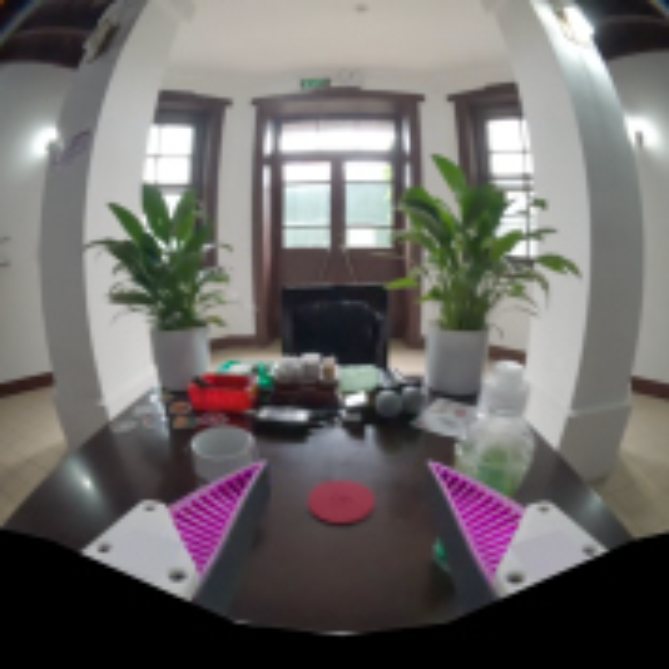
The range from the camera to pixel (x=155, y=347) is 74.1 cm.
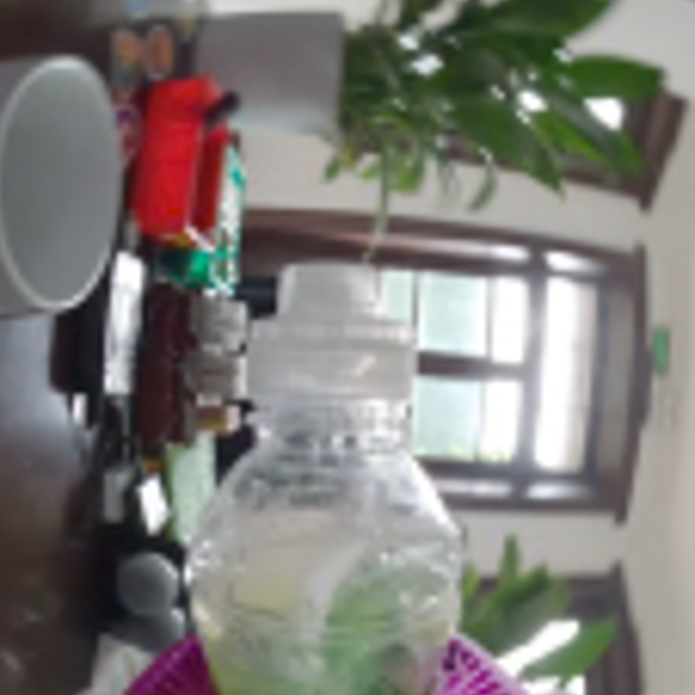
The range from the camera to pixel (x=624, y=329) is 331.8 cm.
